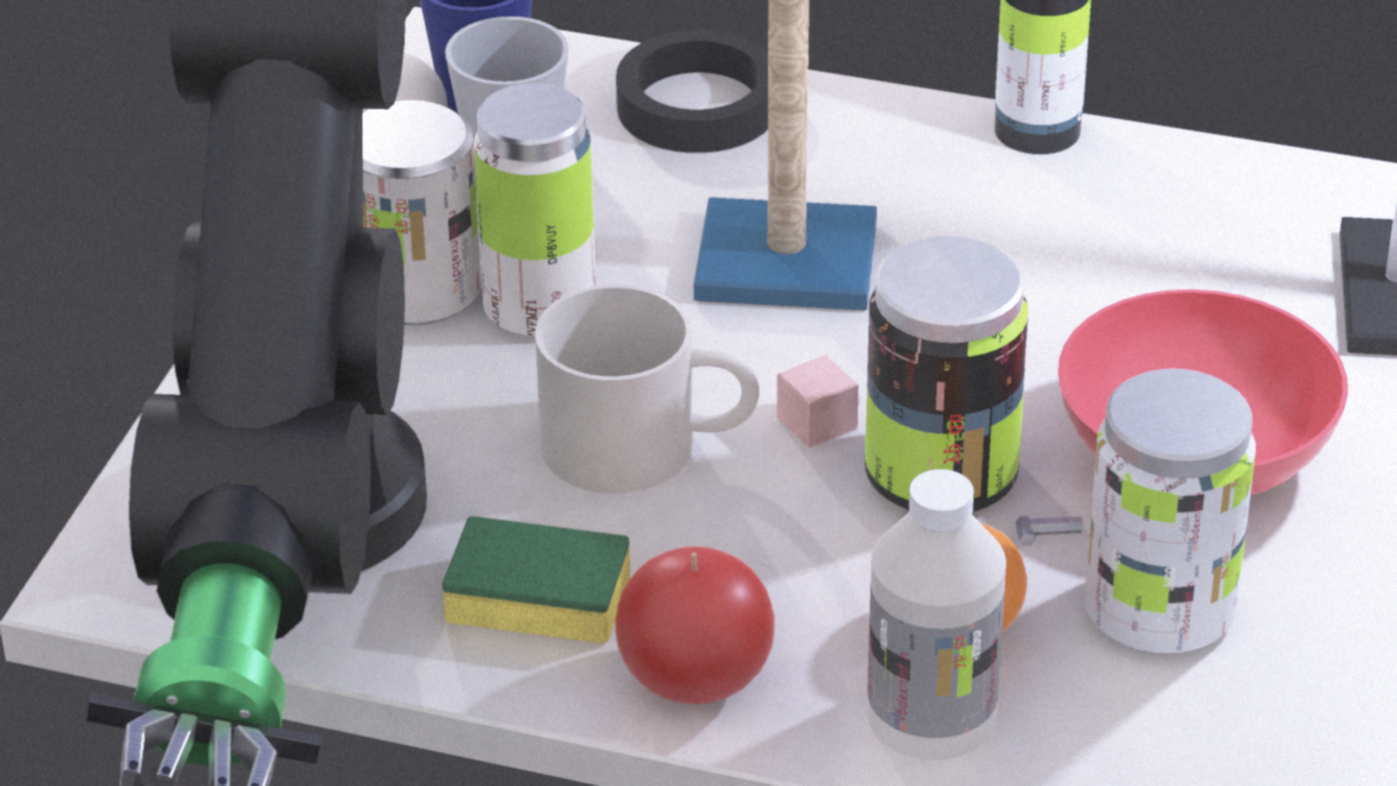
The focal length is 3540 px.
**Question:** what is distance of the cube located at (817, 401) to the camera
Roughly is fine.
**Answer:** 192 centimetres.

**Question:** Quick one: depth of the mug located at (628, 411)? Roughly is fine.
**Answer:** 188 centimetres.

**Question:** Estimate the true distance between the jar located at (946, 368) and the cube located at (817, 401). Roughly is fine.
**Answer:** 12 centimetres.

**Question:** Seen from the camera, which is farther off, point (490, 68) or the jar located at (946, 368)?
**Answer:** Point (490, 68).

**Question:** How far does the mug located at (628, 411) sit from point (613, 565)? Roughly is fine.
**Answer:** 10 centimetres.

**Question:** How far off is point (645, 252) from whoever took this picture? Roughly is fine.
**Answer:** 208 centimetres.

